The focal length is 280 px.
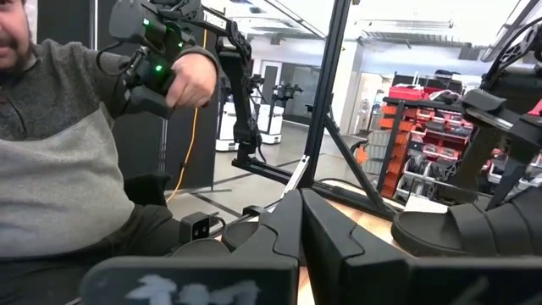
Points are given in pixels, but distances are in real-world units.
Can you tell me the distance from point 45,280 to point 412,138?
223.5 cm

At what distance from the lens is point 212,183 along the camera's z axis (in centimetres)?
252.3

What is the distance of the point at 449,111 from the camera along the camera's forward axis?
1.824 meters

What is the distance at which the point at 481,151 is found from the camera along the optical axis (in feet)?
1.804

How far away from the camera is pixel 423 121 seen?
2.020 m

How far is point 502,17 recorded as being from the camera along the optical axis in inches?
115.24

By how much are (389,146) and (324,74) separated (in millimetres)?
1824

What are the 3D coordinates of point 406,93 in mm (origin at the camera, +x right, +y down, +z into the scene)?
(1108, -490, 2243)

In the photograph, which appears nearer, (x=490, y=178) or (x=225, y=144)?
(x=490, y=178)

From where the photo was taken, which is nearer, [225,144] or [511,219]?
[511,219]

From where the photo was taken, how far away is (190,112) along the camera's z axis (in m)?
2.136

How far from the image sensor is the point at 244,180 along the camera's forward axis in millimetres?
2909

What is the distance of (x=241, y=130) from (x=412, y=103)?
69.44 inches

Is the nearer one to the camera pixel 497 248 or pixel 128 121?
pixel 497 248

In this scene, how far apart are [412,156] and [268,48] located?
3.380 meters

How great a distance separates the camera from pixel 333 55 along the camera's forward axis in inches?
27.55

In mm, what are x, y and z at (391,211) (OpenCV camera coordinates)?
(298, 145, 677)
